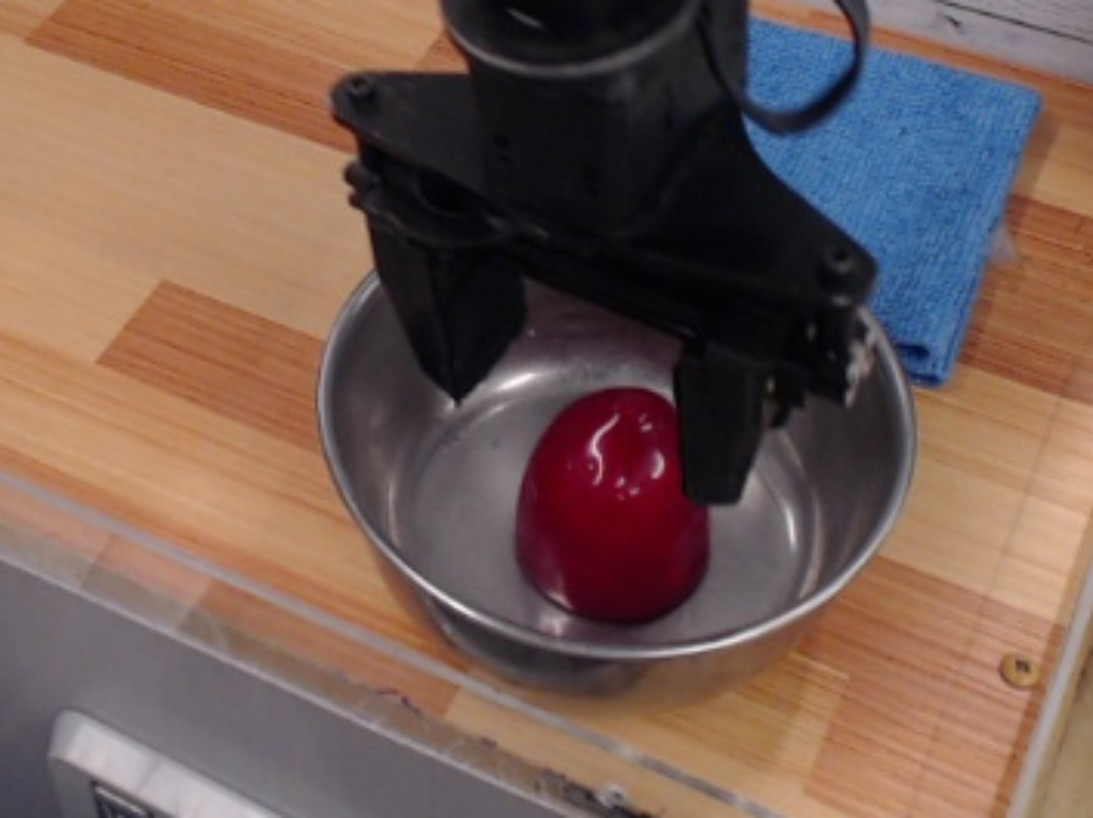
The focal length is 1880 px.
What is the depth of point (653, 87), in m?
0.293
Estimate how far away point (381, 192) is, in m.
0.342
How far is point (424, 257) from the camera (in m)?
0.338
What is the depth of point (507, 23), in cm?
28.0
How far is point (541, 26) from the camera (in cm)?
27.9
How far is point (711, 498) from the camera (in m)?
0.343
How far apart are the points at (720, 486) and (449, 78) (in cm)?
8.8
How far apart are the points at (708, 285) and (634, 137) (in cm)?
4.1
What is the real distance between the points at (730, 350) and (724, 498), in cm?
4.3
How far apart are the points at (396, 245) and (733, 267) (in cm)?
6.7
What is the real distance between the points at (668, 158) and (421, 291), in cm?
6.0
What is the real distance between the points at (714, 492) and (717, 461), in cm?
1.2
